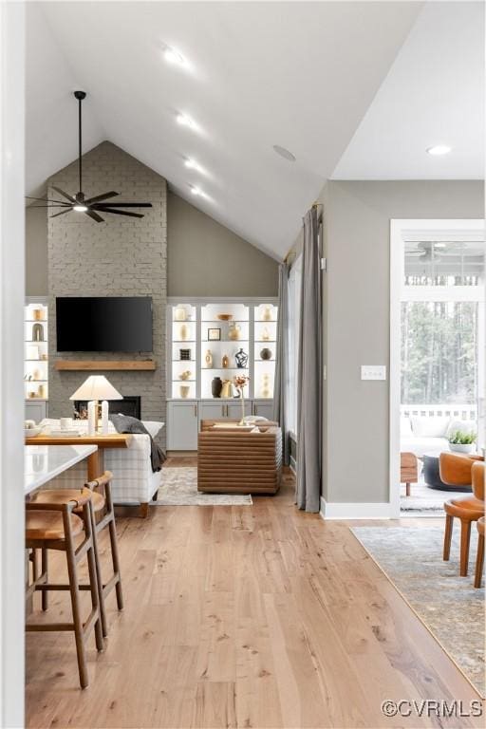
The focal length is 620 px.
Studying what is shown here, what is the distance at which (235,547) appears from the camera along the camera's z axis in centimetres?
429

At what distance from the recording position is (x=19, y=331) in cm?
127

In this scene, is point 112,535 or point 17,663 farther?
point 112,535

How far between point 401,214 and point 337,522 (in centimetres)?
255

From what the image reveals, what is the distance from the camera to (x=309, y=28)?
3188mm

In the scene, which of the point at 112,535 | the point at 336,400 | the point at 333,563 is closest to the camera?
the point at 112,535

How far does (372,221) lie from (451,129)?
1.20m

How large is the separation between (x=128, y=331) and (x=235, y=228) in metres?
2.15

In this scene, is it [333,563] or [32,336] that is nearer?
[333,563]

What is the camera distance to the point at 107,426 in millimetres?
5281

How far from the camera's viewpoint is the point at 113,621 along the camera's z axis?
3.00 m

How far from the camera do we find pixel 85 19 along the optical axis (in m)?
4.95

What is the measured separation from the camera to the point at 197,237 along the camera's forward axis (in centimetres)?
947

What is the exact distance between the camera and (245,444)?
19.7 ft

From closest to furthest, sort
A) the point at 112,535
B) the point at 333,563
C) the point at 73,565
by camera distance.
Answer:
1. the point at 73,565
2. the point at 112,535
3. the point at 333,563

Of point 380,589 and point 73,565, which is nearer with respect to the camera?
point 73,565

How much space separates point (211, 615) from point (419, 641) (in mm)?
990

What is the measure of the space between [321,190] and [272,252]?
348 centimetres

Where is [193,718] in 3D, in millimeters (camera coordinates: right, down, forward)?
(-171, 1215, 2133)

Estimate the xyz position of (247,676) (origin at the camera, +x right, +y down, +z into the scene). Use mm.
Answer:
(17, 1223, 2436)

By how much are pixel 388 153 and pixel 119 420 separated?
10.4ft

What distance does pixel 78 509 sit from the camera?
2656mm

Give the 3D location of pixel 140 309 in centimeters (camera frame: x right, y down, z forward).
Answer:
(-149, -79, 899)
